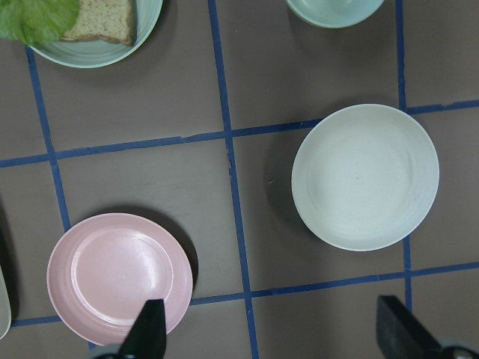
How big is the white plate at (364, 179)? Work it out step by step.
Real size ≈ 20.3 cm
Edge pixels: (365, 104), (365, 250)
Apparent size = 250 - 104 = 146 px
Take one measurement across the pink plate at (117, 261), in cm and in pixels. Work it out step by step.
Real size ≈ 19.7 cm
Edge pixels: (49, 291), (188, 262)
Apparent size = √((188 - 49)² + (291 - 262)²) = 142 px
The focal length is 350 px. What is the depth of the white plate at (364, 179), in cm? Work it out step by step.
Distance from the camera = focal length × real size / apparent size = 350 × 20.3 / 146 = 48.7 cm
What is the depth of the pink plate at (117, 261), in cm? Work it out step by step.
Distance from the camera = focal length × real size / apparent size = 350 × 19.7 / 142 = 48.6 cm
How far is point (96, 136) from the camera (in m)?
0.474
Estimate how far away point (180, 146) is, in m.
0.480
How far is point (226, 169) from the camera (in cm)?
48.8
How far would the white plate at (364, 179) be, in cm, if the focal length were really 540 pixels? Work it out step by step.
Distance from the camera = focal length × real size / apparent size = 540 × 20.3 / 146 = 75.1 cm
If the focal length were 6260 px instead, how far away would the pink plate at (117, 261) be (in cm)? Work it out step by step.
Distance from the camera = focal length × real size / apparent size = 6260 × 19.7 / 142 = 868.5 cm
